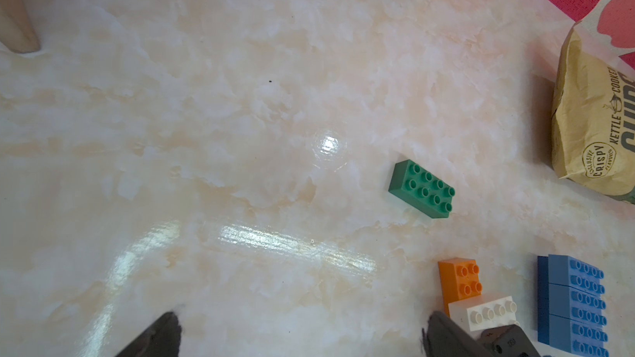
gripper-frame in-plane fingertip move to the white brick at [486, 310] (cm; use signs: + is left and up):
[-16.6, -12.2]
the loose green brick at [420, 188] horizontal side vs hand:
right
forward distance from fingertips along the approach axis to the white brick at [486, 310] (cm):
9.8
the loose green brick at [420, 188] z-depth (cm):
25.5
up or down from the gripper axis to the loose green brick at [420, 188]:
down
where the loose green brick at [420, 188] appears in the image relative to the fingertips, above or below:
above
